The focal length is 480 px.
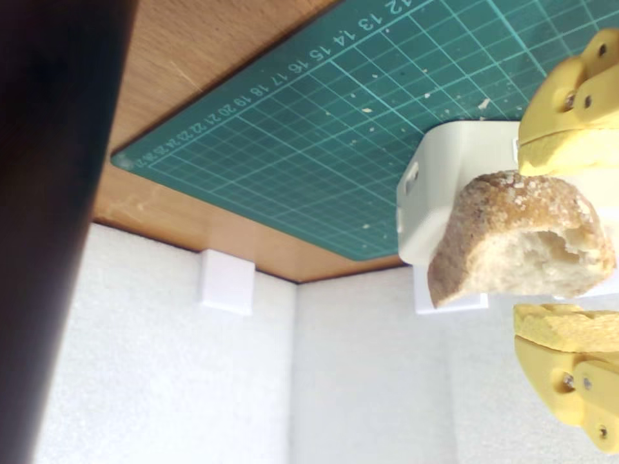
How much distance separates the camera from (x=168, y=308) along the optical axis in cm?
47.4

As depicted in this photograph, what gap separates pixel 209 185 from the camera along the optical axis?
0.36m

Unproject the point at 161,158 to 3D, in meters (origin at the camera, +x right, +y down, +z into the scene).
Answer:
(-0.102, -0.051, 0.324)

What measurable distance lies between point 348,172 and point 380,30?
132 mm

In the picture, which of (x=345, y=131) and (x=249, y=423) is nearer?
(x=345, y=131)

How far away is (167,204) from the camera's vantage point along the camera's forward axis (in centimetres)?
40.4

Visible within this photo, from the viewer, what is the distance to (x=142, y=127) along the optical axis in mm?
294

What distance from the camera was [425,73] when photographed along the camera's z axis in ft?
0.80

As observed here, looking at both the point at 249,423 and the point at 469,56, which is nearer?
the point at 469,56

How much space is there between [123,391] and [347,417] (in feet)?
0.81

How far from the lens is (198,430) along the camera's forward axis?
1.558 feet

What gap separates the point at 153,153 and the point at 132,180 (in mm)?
55

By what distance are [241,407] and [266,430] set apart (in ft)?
0.16

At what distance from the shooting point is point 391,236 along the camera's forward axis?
45.2 centimetres

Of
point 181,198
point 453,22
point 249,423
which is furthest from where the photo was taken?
point 249,423

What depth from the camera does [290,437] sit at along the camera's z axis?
56.9 cm

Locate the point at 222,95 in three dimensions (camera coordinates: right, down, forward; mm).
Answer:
(-48, -75, 260)

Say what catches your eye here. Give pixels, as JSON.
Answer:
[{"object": "bread", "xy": [520, 249]}]
